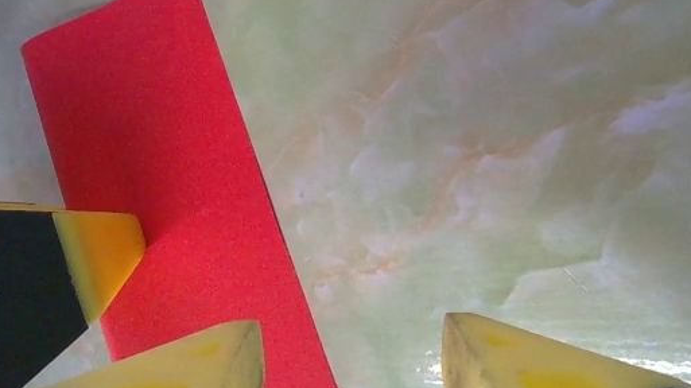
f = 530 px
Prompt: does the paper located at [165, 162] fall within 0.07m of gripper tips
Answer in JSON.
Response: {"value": false}

